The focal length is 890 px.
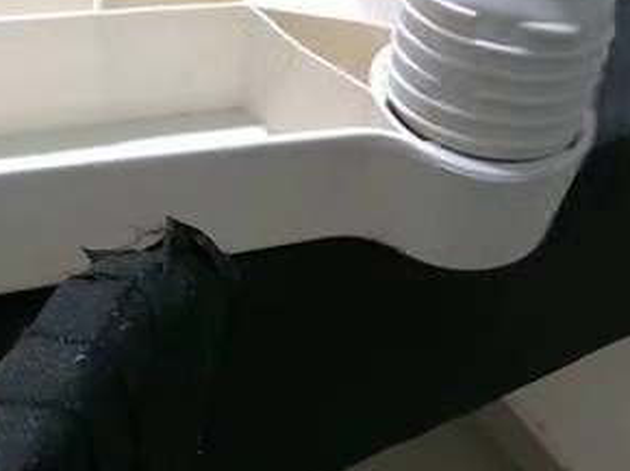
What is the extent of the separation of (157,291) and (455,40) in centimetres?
13.4

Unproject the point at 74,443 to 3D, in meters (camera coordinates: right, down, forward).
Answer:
(-0.018, 0.015, 0.071)

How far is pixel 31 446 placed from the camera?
0.067m

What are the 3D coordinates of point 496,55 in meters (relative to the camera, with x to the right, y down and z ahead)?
(0.042, -0.042, 0.199)

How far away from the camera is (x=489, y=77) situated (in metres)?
0.203

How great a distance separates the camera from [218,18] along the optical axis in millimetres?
245

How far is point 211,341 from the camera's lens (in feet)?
0.319

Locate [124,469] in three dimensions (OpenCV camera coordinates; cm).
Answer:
(-1.5, 1.9, 7.7)

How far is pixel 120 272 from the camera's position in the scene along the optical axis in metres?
0.087

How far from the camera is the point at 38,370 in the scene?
0.243 feet

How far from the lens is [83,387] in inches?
2.88

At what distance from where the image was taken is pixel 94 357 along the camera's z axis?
0.249 ft

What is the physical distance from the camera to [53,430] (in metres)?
0.069
